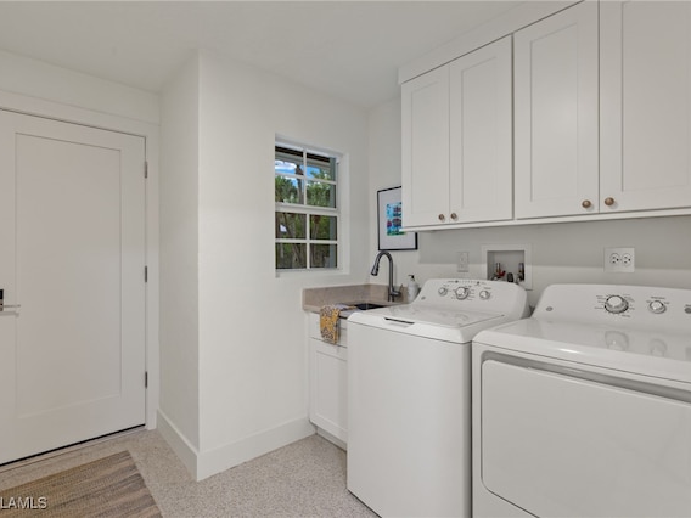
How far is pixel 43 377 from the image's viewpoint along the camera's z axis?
2311mm

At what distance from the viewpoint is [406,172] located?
2.20 m

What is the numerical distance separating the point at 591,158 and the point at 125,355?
119 inches

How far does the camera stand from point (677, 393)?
0.97m

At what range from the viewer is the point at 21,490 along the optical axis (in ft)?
6.43

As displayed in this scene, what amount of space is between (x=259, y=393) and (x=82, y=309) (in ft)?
4.34

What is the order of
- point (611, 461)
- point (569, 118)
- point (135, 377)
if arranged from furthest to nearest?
point (135, 377) > point (569, 118) > point (611, 461)

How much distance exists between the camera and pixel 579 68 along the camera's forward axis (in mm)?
1486

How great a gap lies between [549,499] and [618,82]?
1556 mm

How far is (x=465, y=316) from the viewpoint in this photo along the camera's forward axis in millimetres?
1670

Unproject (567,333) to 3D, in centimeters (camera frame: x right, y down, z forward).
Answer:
(82, 28, 131)

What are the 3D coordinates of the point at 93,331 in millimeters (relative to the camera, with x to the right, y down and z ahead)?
(-1707, 490, 2477)

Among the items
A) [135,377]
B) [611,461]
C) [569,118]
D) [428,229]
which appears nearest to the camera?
[611,461]

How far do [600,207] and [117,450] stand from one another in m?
3.03

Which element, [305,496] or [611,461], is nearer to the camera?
[611,461]

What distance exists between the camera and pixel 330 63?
7.31 ft

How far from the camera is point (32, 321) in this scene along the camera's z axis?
2275mm

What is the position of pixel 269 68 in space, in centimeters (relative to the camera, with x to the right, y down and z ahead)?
(-48, -122, 231)

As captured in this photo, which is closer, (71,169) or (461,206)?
(461,206)

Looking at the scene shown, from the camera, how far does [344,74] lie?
236 cm

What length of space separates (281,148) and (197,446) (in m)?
1.95

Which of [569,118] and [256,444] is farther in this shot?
[256,444]

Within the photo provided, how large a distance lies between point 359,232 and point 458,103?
1.25 m
